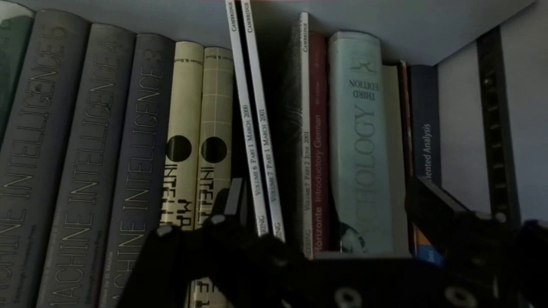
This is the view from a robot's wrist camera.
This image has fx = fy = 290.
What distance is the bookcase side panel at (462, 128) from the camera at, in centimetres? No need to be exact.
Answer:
24
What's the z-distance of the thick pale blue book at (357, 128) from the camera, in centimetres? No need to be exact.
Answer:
22
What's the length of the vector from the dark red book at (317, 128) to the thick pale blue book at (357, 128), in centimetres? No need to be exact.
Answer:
3
